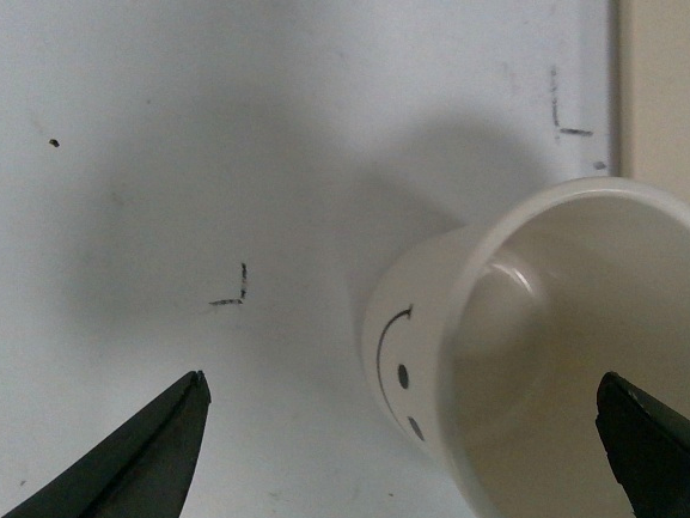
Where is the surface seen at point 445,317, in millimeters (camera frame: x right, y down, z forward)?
(22, 13, 102)

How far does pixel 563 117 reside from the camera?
0.212 m

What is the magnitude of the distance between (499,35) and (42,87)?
0.589ft

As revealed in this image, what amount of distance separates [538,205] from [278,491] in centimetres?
13.5

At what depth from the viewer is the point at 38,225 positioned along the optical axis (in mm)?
161

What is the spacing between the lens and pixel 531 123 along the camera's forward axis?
0.683 ft

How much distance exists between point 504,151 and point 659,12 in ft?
0.360

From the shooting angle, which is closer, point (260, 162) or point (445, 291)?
point (445, 291)

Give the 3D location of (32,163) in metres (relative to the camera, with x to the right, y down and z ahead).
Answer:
(-0.106, -0.032, 0.162)

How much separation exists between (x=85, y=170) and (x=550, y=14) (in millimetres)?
204

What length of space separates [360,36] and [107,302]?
0.139 meters

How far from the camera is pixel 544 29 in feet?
0.699

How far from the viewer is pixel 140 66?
6.81 inches

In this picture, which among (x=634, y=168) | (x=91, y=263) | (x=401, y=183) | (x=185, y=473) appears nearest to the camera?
(x=185, y=473)

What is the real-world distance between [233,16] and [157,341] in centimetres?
12.4

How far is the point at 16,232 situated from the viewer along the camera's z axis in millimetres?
159

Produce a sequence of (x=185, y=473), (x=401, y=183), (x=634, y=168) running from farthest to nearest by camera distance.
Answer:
1. (x=634, y=168)
2. (x=401, y=183)
3. (x=185, y=473)

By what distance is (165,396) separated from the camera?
0.288ft

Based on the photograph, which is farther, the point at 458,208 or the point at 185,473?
the point at 458,208

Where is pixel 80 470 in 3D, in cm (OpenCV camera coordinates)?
(-3.9, 3.1, 6.9)

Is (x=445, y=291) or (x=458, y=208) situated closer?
(x=445, y=291)

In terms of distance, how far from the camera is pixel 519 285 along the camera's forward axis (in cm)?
20.0

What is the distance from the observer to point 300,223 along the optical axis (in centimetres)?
18.2
